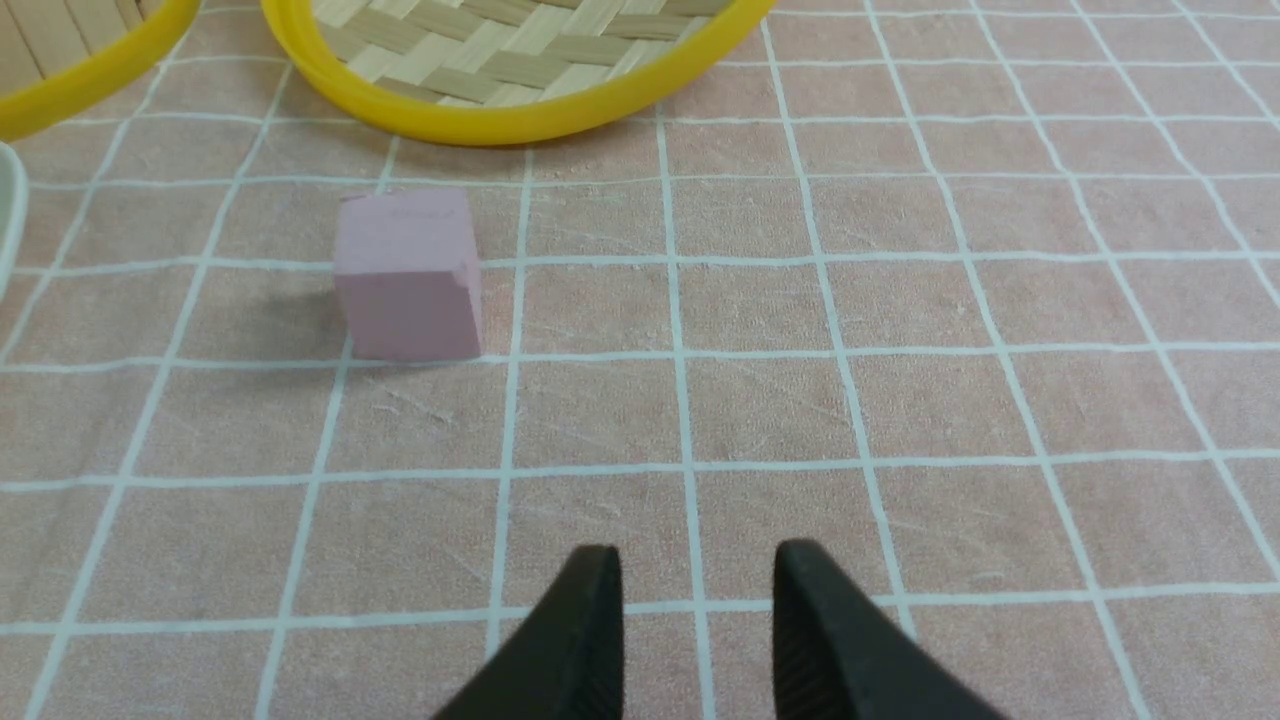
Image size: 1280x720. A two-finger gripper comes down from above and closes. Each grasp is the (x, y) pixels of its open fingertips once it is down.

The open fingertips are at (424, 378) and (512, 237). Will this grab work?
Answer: Yes

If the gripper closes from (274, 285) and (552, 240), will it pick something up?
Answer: Yes

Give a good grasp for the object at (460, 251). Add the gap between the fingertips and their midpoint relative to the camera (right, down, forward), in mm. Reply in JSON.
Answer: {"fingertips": [[317, 305], [517, 290]], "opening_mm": 57, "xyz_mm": [-70, -23, 266]}

